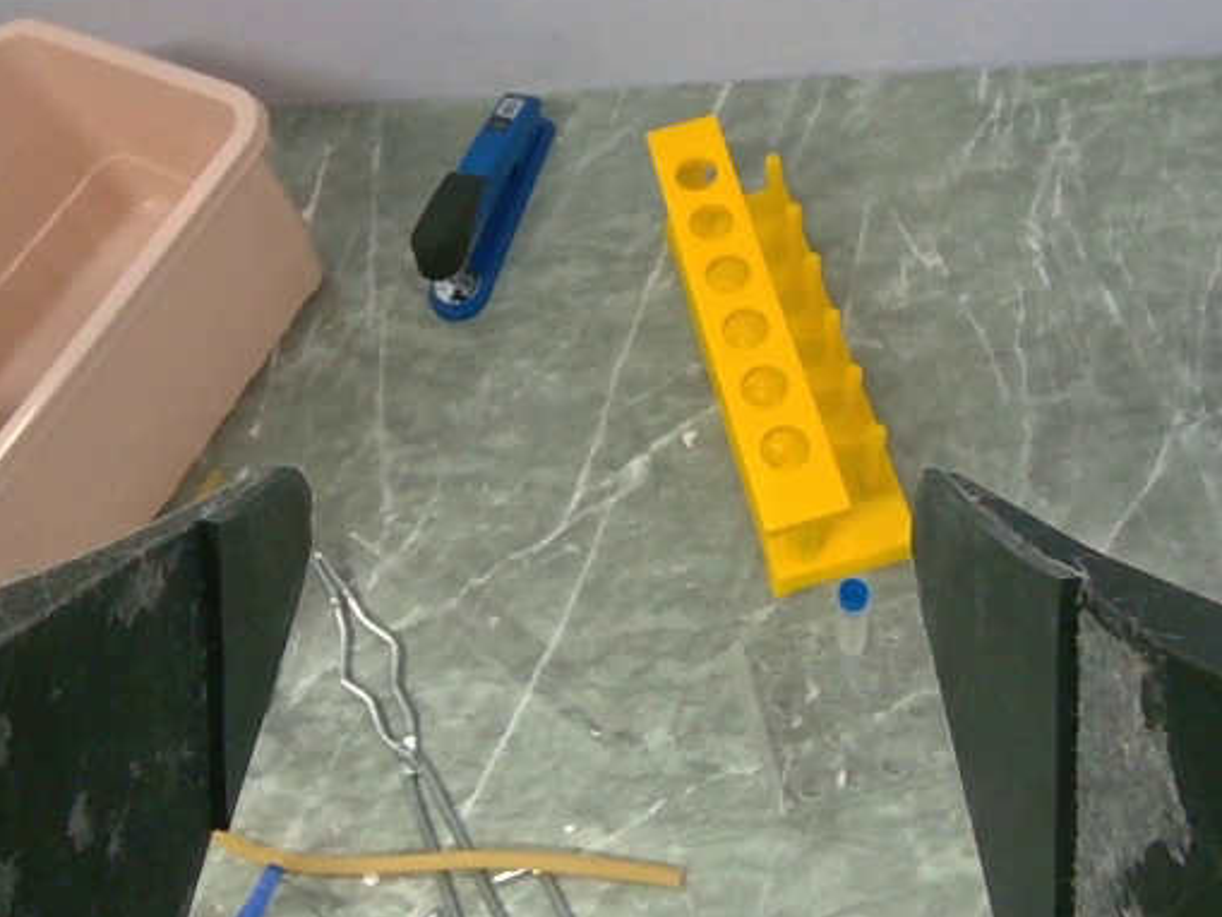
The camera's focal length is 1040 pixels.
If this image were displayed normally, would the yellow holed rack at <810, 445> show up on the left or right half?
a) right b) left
a
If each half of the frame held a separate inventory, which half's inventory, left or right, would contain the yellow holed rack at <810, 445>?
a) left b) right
b
